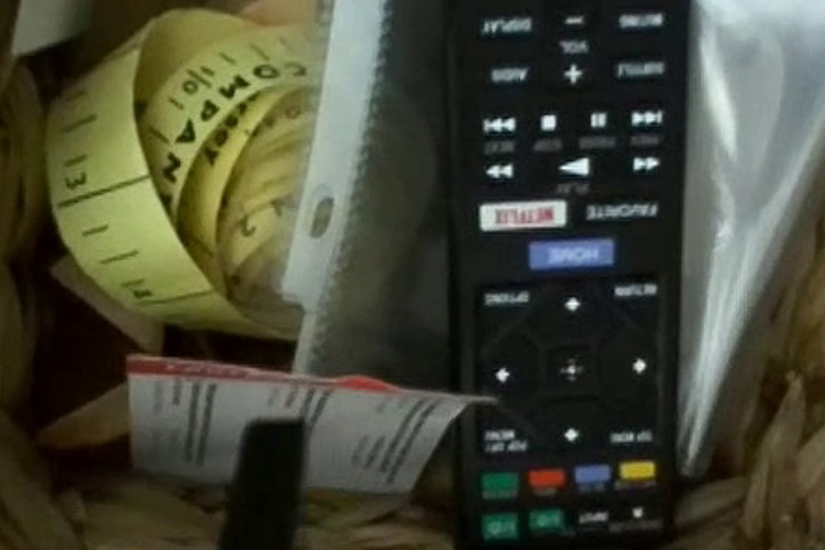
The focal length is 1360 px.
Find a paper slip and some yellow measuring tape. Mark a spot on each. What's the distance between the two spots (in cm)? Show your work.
Paper slip: at (376, 426), depth ≈ 25.0 cm
Yellow measuring tape: at (179, 129), depth ≈ 24.0 cm
Offset across the image ≈ 6.4 cm
Depth offset = 25.0 - 24.0 = 1.0 cm
Straight-line distance = sqrt(offset across the image^2 + depth offset^2) = sqrt(6.4^2 + 1.0^2) = 6.5 cm
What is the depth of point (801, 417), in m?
0.268
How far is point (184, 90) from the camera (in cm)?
24.0
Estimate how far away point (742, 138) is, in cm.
26.6
